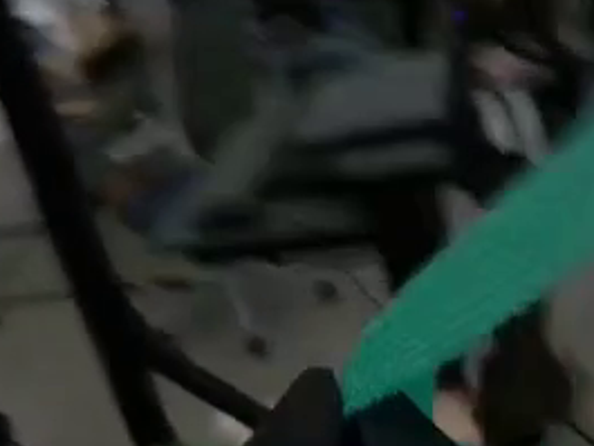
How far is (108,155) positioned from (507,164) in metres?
2.401

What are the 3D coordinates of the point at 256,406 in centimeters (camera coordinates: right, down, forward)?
(-4.0, 17.9, 69.2)

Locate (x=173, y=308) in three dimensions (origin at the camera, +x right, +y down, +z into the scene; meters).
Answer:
(-0.462, 0.319, 2.658)

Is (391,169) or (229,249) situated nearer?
(391,169)

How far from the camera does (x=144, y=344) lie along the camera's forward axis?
66.8 centimetres

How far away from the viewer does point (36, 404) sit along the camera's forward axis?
2338mm

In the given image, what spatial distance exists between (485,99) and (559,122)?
0.051 meters

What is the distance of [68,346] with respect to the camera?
8.693 feet

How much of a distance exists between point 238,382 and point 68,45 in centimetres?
144.8

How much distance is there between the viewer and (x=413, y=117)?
1.078m

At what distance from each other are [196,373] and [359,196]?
0.449 m

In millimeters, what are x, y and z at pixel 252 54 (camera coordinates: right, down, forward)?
(-147, -529, 2328)

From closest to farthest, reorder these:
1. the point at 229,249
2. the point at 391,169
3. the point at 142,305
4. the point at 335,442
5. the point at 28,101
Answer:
the point at 335,442, the point at 28,101, the point at 391,169, the point at 229,249, the point at 142,305

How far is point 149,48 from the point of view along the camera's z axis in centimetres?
358.6

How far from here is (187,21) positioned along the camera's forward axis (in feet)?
8.158

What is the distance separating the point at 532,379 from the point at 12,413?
2108 millimetres

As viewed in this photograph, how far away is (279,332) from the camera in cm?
236.7

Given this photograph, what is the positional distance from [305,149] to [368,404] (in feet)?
3.470

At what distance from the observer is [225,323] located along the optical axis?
2.490 meters

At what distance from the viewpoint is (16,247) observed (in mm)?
3469

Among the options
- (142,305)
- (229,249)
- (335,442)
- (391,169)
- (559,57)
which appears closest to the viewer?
(335,442)

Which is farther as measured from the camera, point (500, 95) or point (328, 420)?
point (500, 95)

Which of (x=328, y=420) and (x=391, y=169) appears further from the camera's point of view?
(x=391, y=169)
